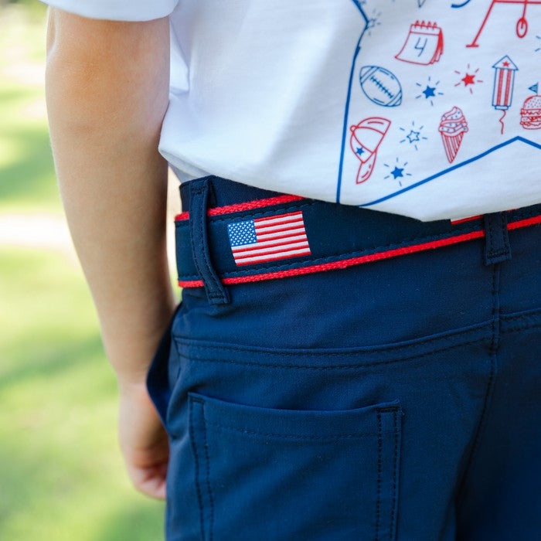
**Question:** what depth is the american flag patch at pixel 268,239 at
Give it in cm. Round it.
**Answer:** 49 centimetres.

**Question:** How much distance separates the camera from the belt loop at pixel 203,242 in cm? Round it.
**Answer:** 50 centimetres.

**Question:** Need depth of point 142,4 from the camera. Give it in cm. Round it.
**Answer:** 45 centimetres.

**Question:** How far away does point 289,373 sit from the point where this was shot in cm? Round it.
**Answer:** 49 centimetres.

